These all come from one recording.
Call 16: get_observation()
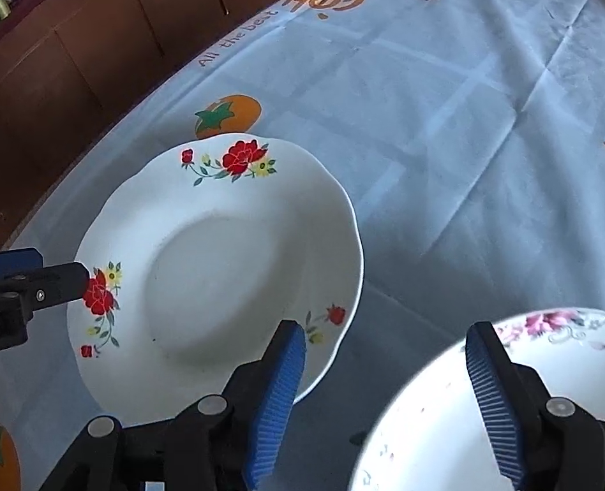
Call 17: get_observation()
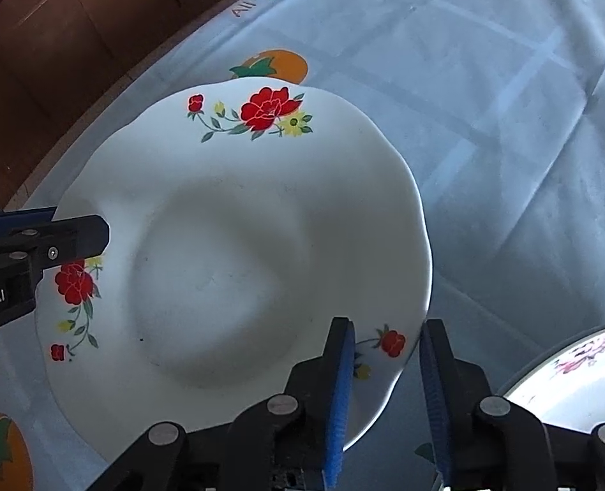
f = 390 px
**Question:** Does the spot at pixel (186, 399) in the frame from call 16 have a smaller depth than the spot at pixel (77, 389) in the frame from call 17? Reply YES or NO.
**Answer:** NO.

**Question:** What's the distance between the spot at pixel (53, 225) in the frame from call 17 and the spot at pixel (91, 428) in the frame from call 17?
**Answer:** 8.3 cm.

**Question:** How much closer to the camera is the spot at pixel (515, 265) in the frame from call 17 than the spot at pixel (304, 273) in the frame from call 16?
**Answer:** 3.3 cm.

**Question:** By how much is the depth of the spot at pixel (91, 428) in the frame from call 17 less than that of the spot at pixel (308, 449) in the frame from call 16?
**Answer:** 4.0 cm.

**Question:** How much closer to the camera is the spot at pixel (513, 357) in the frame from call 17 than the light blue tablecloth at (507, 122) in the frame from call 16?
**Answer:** 8.1 cm.

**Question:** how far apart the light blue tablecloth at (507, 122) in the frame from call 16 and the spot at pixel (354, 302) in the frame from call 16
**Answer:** 17.4 cm.

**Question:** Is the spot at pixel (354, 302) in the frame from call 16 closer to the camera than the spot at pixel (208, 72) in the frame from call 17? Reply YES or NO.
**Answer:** YES.

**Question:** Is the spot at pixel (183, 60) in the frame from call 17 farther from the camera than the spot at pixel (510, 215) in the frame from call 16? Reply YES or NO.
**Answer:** YES.

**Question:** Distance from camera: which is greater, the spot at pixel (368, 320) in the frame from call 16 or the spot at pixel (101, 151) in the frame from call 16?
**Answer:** The spot at pixel (101, 151) in the frame from call 16.

